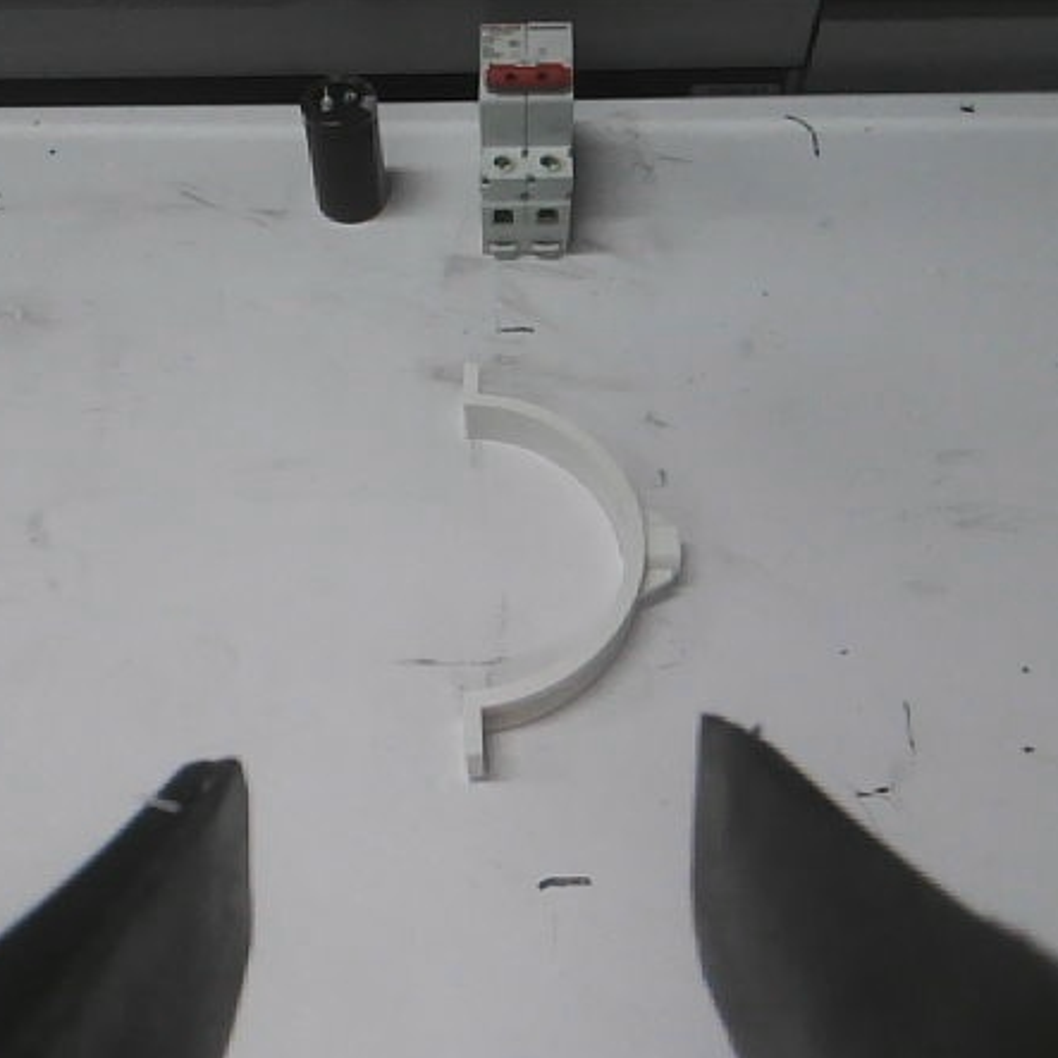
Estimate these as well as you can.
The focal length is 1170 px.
The span of the breaker at column 524, row 56 along its longest direction is 8 cm.
A gripper closing on the breaker at column 524, row 56 needs an opening of about 3 cm.
